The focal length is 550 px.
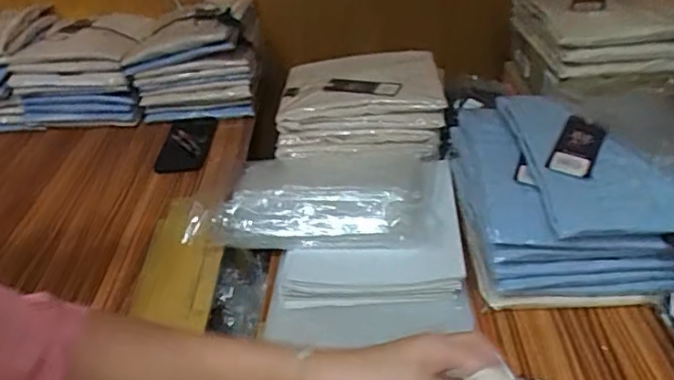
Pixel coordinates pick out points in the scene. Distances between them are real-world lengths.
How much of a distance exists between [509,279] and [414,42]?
0.55 metres

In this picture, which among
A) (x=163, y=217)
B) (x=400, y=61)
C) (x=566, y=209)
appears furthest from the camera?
(x=400, y=61)

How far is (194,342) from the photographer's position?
37.9cm

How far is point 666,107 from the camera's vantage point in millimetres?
683

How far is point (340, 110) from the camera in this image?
0.84m

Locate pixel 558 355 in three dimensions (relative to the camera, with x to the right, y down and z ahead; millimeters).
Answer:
(258, 193, 643)

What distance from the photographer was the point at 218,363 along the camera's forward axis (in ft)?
1.22

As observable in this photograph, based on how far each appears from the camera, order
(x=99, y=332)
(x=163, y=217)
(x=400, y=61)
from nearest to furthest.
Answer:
(x=99, y=332) < (x=163, y=217) < (x=400, y=61)

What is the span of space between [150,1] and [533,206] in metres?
0.97

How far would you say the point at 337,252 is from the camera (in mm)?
687

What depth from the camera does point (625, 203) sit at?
1.819 ft

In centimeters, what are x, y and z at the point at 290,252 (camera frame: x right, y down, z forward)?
(-5.8, 7.9, 69.7)

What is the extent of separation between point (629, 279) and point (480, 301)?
6.16 inches

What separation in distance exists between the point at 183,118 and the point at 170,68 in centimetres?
9.6

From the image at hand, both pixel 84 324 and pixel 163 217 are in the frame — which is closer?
pixel 84 324

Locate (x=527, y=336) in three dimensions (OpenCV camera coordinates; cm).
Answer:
(22.0, 16.9, 63.9)

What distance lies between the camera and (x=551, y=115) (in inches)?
27.41

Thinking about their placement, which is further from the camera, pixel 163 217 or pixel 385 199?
pixel 163 217

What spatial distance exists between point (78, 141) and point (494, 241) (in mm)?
885

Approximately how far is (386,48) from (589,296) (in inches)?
24.62

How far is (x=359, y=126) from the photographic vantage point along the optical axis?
0.85 meters

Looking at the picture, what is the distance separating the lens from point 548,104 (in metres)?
0.72

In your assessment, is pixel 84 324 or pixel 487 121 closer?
pixel 84 324
